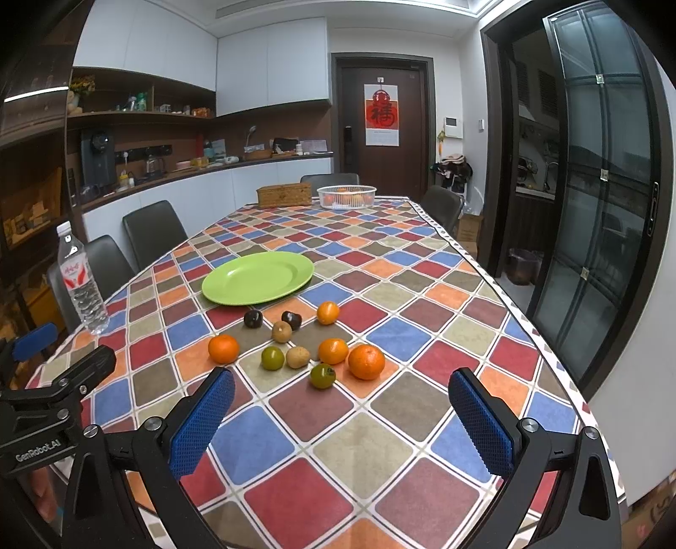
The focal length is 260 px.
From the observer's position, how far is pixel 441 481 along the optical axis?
0.164 meters

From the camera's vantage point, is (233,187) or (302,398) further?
(233,187)

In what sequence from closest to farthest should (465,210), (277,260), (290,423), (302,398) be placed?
(290,423) < (302,398) < (277,260) < (465,210)

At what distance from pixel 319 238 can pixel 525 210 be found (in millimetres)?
2008

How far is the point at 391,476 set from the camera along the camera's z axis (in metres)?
0.176

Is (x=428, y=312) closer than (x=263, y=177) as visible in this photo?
Yes

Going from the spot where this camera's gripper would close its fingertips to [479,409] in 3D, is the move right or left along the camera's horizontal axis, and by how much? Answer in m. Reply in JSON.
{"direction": "right", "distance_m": 0.048}

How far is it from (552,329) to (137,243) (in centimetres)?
223.6

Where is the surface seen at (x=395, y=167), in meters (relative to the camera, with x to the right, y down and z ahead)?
(0.537, -1.247, 2.386)

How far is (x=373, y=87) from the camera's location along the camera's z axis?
6.479 feet

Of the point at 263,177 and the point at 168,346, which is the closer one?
the point at 168,346

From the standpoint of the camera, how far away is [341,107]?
6.804ft

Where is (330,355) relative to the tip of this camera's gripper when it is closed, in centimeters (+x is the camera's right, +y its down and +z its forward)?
(-1.4, 3.6, 15.7)

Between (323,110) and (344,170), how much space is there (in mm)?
656

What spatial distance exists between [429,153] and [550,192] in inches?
57.77

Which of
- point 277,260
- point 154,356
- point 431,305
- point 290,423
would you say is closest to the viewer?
point 290,423

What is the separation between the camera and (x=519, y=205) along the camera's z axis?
1738 mm

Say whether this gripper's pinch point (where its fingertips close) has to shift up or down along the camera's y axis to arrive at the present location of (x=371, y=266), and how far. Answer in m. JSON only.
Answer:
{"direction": "up", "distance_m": 0.087}

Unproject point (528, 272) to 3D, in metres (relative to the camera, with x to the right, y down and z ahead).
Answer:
(1.619, -0.160, 1.837)

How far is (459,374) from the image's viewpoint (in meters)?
0.098

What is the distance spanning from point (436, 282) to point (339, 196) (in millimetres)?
677

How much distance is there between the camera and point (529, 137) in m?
1.819

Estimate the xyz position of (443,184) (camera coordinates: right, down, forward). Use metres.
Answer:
(0.925, -0.970, 2.114)

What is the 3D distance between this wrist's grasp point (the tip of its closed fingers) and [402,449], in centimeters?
13.7

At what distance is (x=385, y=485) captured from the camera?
0.550 feet

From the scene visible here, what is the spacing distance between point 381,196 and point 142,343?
1.273m

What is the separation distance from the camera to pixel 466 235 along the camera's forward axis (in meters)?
2.008
